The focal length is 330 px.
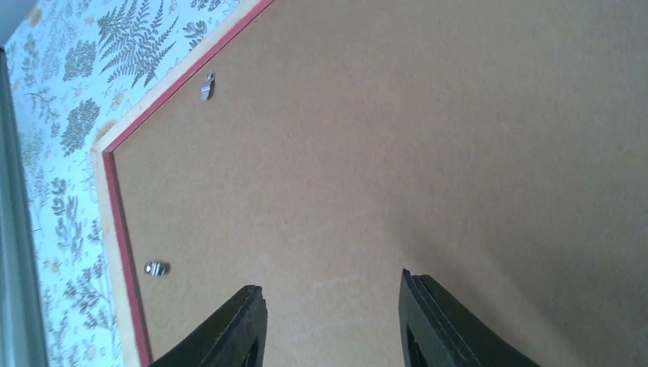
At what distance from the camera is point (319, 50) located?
213 mm

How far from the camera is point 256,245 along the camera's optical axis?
0.198 m

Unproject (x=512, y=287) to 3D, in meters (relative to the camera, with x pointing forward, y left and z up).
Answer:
(0.136, -0.078, -0.042)

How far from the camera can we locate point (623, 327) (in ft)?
0.389

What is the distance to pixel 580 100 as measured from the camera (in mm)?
142

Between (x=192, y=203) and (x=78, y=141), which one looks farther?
(x=78, y=141)

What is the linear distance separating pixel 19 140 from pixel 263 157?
1.193 feet

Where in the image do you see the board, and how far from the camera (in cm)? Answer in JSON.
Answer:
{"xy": [428, 153], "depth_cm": 16.6}

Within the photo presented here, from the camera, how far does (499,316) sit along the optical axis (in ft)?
0.445

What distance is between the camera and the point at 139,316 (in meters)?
0.225

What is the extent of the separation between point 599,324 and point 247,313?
131mm

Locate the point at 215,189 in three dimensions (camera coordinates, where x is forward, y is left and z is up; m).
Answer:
(0.224, 0.075, -0.002)

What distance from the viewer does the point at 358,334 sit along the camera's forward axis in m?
0.159

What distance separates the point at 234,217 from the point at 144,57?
20.3cm

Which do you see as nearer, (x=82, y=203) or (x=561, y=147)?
(x=561, y=147)

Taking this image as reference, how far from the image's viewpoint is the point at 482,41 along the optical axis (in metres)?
0.167

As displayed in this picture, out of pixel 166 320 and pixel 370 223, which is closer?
pixel 370 223

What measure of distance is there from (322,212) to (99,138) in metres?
0.251
